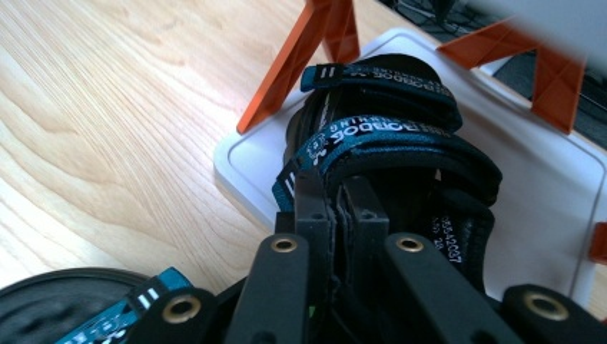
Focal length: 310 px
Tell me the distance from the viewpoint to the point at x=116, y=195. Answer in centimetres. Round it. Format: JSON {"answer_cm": 19}
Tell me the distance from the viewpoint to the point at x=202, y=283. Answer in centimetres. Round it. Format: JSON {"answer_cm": 17}
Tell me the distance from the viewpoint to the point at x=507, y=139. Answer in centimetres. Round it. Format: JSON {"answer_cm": 27}
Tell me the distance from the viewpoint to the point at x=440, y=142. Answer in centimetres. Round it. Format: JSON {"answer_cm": 12}
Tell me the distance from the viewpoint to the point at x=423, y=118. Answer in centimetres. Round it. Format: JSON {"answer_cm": 17}
